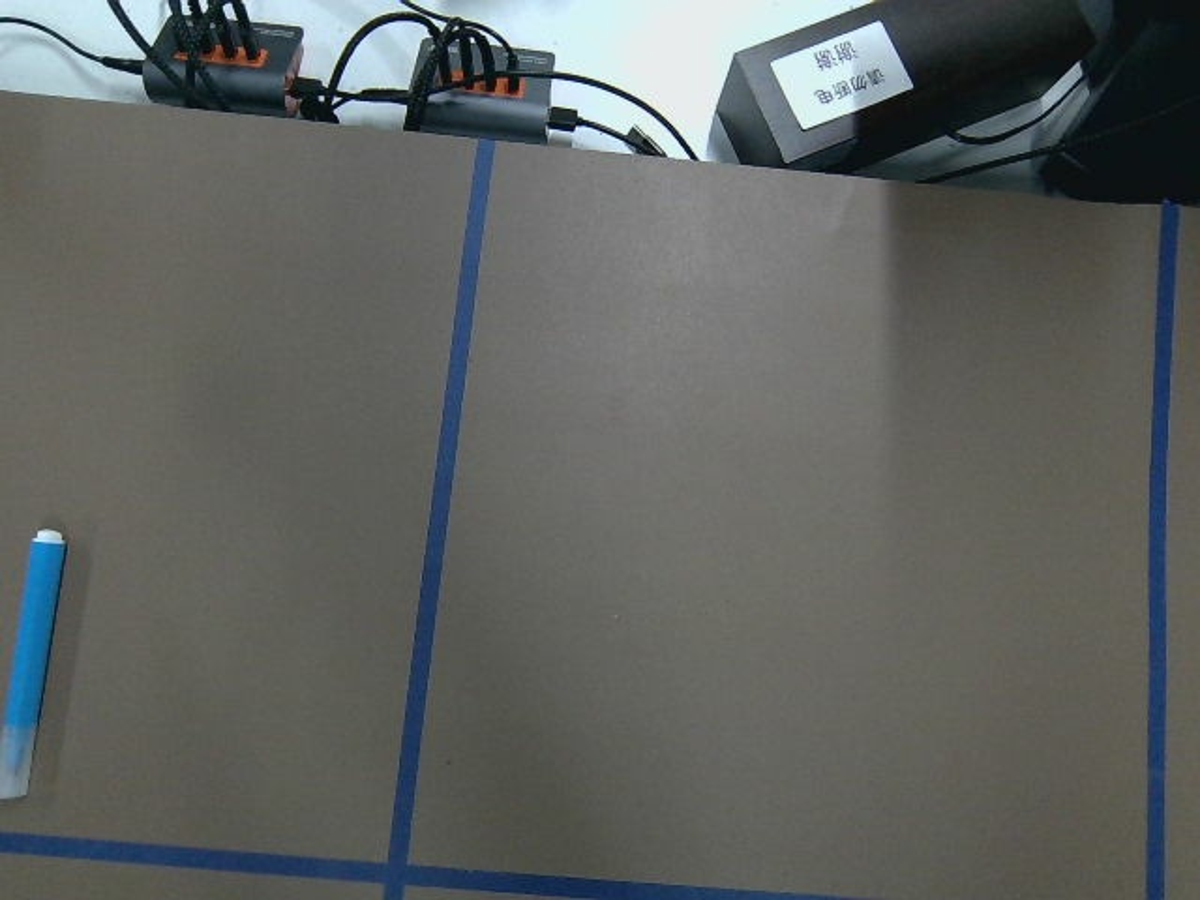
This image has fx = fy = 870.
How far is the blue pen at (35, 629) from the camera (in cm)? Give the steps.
Real span ≈ 13.4 cm
Edge pixels: (8, 797), (51, 532)
Span in the image = √((51 − 8)² + (797 − 532)²) = 268 px
Distance from the camera = focal length × real span / span in the image = 870 × 13.4 / 268 = 43.5 cm
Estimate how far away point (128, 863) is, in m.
0.436
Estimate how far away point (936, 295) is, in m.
0.497
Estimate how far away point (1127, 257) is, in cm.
50.5
